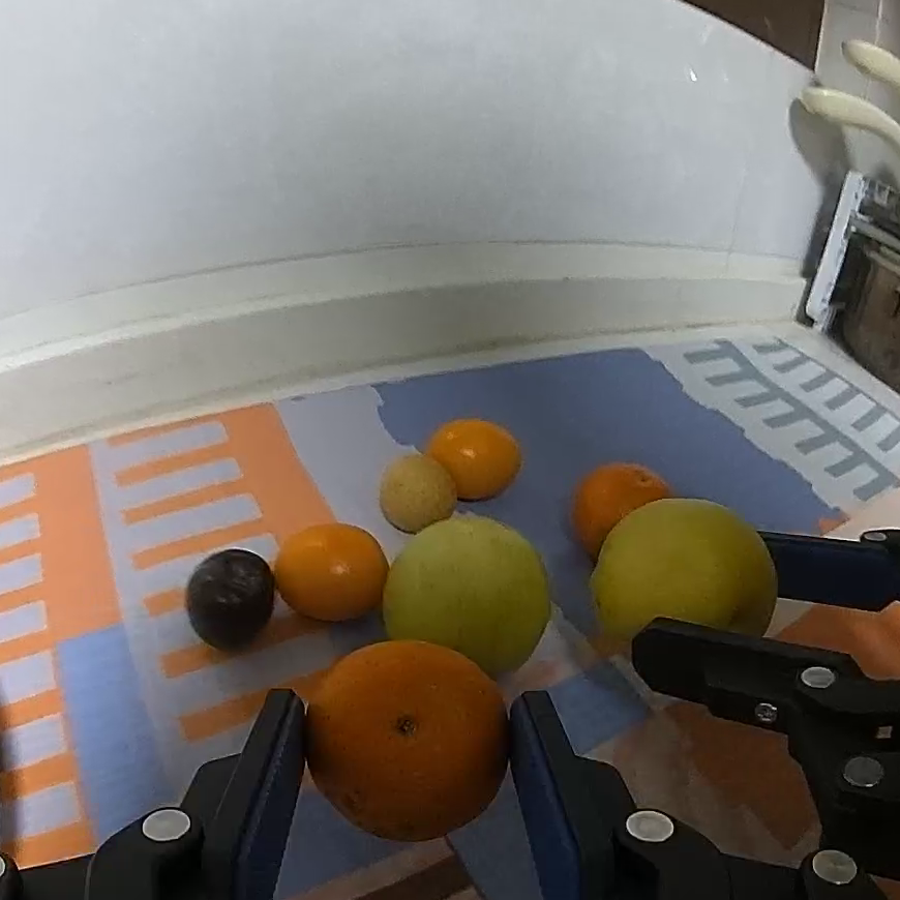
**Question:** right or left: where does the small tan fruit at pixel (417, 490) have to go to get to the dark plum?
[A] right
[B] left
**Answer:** B

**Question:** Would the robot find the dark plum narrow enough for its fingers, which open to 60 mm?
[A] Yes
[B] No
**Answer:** A

